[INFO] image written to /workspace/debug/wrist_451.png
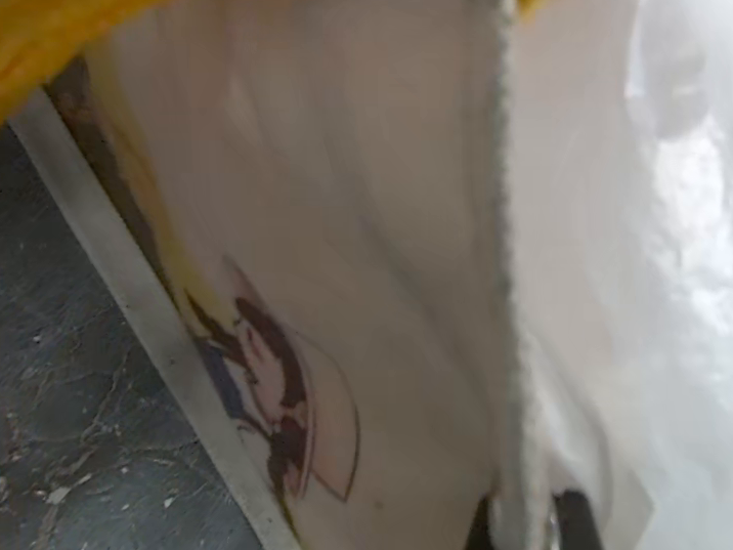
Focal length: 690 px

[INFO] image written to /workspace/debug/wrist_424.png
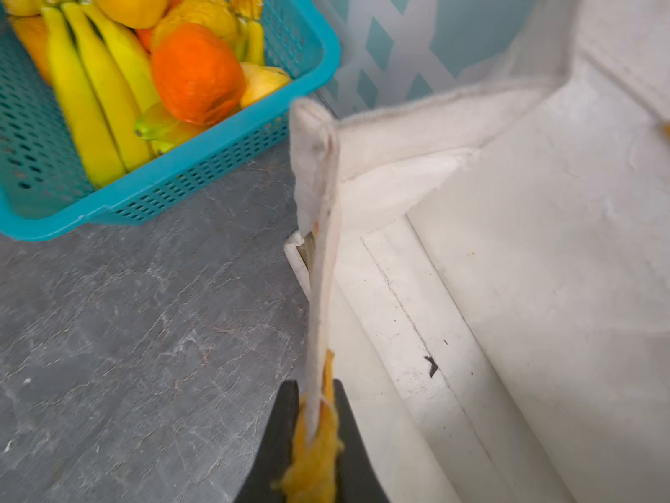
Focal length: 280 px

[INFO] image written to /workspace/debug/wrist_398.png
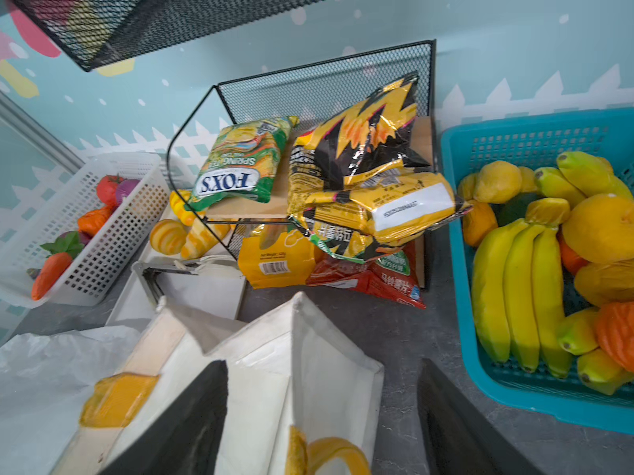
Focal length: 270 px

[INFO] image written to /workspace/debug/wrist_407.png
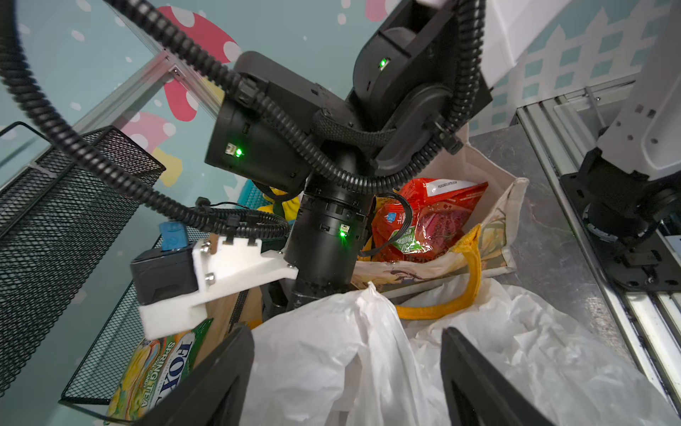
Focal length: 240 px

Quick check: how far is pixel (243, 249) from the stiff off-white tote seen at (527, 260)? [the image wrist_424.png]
23 centimetres
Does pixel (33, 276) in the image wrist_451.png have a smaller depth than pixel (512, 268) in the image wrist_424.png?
no
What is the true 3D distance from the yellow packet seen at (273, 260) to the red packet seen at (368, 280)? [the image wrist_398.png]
14 centimetres
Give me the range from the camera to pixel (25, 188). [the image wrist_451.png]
24 centimetres
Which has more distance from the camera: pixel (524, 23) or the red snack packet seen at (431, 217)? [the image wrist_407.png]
the red snack packet seen at (431, 217)
